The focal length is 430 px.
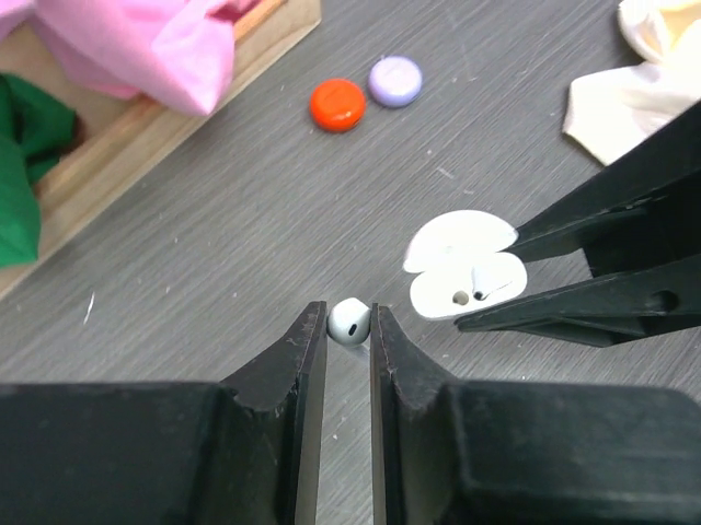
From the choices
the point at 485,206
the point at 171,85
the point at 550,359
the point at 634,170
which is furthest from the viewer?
the point at 485,206

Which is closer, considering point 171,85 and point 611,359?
point 171,85

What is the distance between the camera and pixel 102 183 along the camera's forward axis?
13.44 inches

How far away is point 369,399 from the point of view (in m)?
0.310

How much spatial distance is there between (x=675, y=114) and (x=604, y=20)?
0.153 meters

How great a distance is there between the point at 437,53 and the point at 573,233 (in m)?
0.312

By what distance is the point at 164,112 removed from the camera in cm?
34.7

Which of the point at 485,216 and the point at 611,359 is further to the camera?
the point at 611,359

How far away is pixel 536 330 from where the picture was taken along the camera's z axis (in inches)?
8.02

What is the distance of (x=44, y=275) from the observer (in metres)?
0.341

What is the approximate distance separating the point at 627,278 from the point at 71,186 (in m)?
0.358

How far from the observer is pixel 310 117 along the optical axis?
39.4cm

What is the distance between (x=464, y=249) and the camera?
173 millimetres

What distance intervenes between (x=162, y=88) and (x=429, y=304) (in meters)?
0.214

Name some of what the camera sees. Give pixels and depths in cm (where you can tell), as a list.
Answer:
- red disc (337,104): 37.5 cm
- lavender disc (395,81): 38.3 cm
- green garment (27,153)
- charging case (466,273): 17.5 cm
- pink garment (142,44): 23.7 cm
- table (219,219): 35.9 cm

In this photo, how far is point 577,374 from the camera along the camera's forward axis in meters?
0.316

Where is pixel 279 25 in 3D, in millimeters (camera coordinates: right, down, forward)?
(-65, -217, 388)

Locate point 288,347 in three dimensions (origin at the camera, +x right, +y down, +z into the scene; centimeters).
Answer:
(-1.5, 2.0, 10.1)
